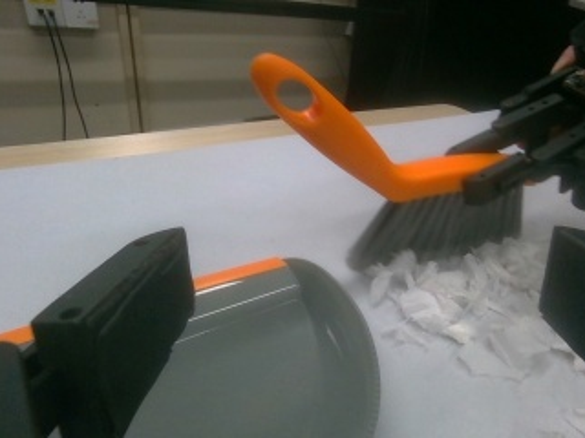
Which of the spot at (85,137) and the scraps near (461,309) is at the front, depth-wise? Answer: scraps near (461,309)
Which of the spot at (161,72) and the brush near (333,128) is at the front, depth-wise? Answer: brush near (333,128)
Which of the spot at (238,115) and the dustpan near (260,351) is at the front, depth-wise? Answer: dustpan near (260,351)
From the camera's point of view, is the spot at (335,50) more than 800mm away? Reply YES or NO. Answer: YES.
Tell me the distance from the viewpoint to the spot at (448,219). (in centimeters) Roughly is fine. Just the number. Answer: 27
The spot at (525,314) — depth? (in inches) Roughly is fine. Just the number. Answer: 9
